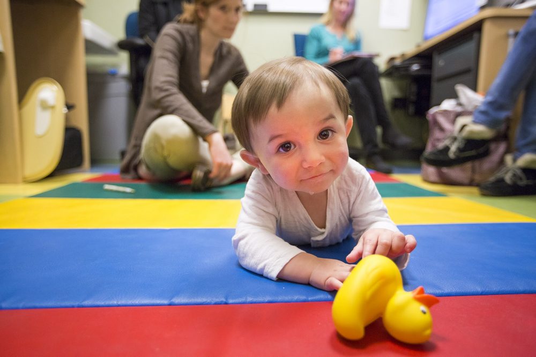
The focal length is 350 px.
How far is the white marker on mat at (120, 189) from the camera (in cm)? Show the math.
Endpoints: (102, 186), (135, 191)
True size ≈ 12.0 cm
Size in pixels = √((135 - 102)² + (191 - 186)²) = 33 px
Depth = focal length × true size / size in pixels = 350 × 12.0 / 33 = 127.3 cm
